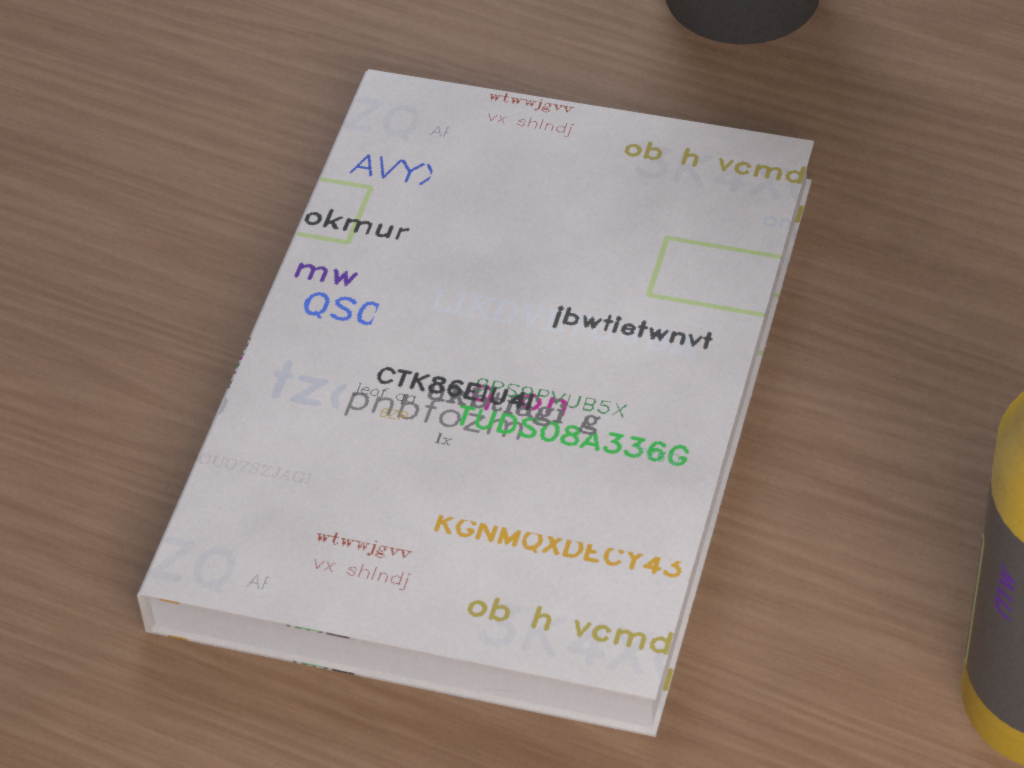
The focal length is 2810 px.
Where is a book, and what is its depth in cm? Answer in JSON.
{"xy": [490, 402], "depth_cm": 83.3}
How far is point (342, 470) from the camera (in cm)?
81.9
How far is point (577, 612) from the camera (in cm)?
78.3
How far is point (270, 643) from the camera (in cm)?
79.8
